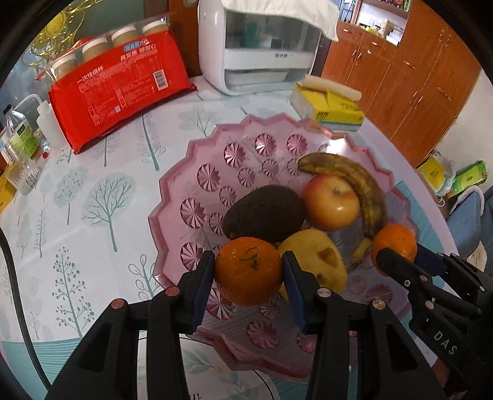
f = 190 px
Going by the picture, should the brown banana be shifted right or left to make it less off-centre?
left
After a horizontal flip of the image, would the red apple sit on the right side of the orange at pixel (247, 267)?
no
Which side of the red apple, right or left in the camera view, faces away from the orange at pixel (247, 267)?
right
